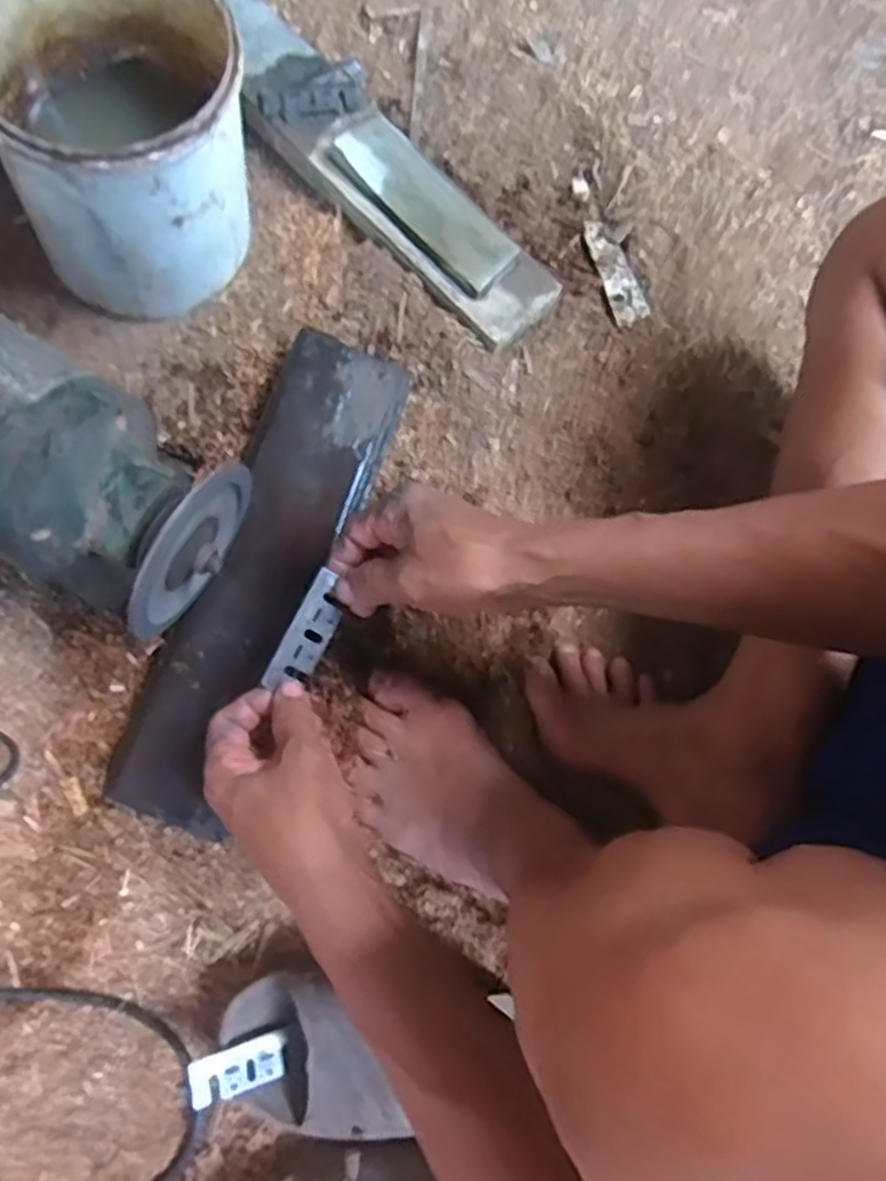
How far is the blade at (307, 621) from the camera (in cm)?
50.9
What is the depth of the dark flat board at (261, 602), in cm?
61.0
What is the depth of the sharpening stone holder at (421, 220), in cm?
68.7
